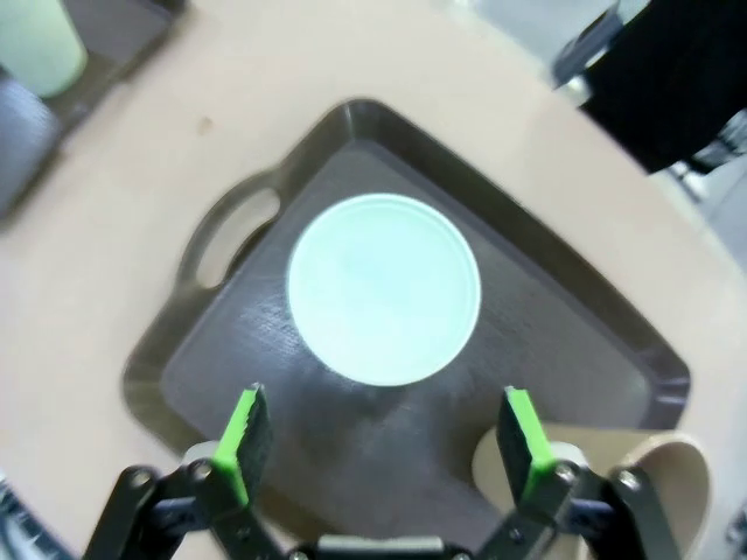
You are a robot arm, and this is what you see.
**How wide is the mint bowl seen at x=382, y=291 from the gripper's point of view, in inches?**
About 4 inches

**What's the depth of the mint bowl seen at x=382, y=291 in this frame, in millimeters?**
About 249 millimeters

